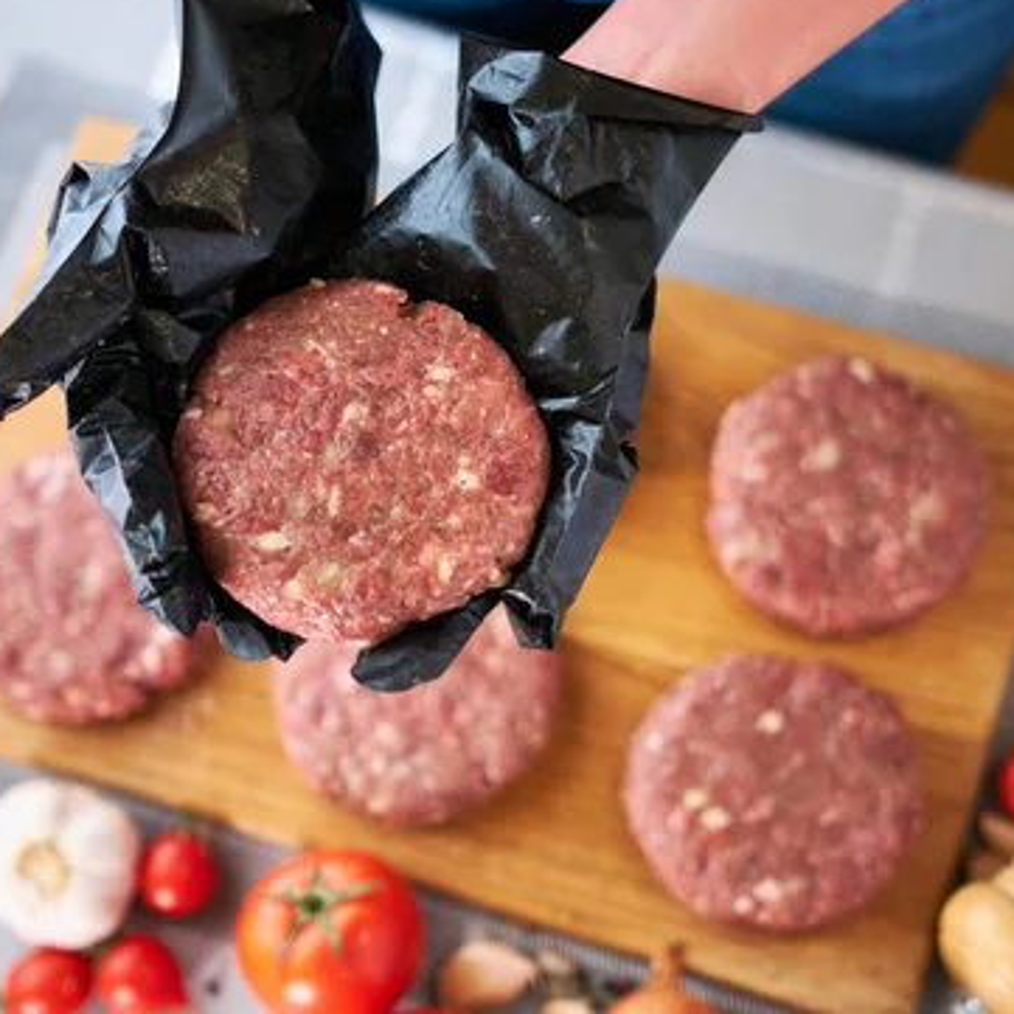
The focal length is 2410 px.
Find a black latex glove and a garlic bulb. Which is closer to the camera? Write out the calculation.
Black latex glove: pixel (543, 290), depth ~ 65.1 cm
Garlic bulb: pixel (57, 863), depth ~ 78.1 cm
Depths: 65.1 < 78.1
Answer: black latex glove
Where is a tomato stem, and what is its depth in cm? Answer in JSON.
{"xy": [318, 908], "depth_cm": 75.6}
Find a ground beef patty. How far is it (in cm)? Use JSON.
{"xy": [360, 462], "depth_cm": 63.5}
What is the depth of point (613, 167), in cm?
63.9
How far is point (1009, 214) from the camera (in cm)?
87.0
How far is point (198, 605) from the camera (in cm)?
63.9
